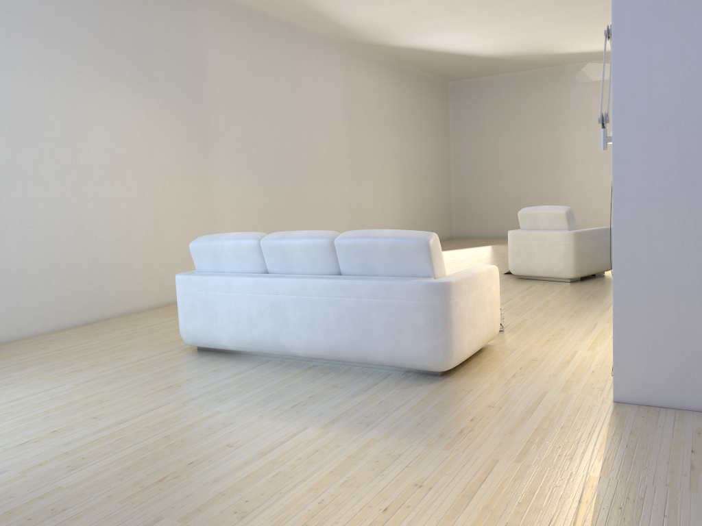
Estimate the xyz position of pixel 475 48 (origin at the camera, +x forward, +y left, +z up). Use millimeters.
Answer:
(10747, -2200, 3799)

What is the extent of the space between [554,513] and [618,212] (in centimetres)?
150

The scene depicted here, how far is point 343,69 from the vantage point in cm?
979

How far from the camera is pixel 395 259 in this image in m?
3.58

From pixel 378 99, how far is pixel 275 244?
24.7 ft

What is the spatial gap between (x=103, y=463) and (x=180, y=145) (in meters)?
4.79

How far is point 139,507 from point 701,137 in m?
2.74

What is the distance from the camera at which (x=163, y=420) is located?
9.93ft

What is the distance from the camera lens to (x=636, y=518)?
193 centimetres

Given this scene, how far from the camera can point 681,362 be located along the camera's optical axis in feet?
9.21

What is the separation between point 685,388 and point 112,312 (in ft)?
16.5

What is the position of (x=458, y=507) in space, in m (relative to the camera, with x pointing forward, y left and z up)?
(2.05, -0.36, -0.83)

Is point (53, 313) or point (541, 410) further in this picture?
point (53, 313)

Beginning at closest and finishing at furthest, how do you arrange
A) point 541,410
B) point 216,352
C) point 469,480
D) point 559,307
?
point 469,480 < point 541,410 < point 216,352 < point 559,307

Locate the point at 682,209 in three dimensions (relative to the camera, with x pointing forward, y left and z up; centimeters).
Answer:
(273, -149, 24)

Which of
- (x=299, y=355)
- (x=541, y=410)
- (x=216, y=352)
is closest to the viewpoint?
(x=541, y=410)

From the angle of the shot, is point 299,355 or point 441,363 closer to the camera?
point 441,363

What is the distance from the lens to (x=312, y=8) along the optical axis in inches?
317

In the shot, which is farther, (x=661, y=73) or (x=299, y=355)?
(x=299, y=355)

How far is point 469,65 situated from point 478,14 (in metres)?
3.51

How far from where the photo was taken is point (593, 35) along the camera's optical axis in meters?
10.3

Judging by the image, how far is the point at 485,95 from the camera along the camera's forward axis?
44.3 ft

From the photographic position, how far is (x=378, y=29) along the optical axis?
9240mm
